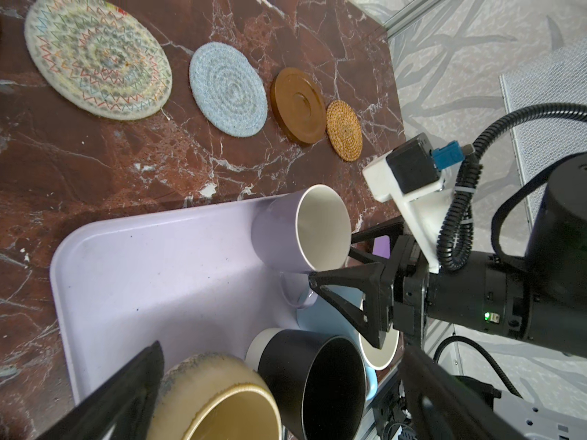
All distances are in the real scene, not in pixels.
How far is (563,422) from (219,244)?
455 millimetres

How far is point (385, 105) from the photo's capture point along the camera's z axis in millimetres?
598

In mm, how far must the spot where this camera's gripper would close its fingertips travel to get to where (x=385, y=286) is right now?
117

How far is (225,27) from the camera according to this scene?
31.2cm

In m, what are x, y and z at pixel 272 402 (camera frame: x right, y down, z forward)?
(-0.016, 0.130, 0.188)

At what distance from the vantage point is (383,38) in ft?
2.10

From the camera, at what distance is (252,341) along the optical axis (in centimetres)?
28.0

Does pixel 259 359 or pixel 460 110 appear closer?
pixel 259 359

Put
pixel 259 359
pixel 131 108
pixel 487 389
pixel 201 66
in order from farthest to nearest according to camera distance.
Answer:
pixel 487 389
pixel 201 66
pixel 259 359
pixel 131 108

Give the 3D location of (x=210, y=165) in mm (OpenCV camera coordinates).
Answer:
(-94, -57, 276)

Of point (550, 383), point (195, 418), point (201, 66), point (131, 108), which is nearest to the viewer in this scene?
point (195, 418)

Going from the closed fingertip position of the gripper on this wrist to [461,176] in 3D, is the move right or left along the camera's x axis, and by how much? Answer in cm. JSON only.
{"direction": "right", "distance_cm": 10.9}

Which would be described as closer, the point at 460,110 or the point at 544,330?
the point at 544,330

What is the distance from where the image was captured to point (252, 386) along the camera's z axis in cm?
17.9

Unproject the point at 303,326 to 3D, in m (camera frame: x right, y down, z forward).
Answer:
(0.012, 0.128, 0.320)

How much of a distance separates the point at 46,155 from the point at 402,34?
0.83 m

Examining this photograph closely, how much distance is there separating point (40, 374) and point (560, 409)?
91.0 centimetres

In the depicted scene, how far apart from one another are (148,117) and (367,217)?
38.4 centimetres

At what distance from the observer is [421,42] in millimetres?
668

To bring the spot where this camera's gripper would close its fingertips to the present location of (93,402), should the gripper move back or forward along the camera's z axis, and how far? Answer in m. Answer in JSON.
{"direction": "back", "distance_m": 0.031}

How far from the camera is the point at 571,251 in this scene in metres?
0.13

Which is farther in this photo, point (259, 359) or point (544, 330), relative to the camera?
point (259, 359)

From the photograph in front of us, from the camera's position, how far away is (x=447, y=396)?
7.1cm

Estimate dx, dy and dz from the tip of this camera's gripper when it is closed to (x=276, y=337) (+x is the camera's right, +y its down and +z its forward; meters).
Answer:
(-0.013, 0.065, 0.167)

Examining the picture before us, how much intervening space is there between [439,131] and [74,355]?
79.4 centimetres

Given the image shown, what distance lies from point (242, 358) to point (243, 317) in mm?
40

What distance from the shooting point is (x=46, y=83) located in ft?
0.61
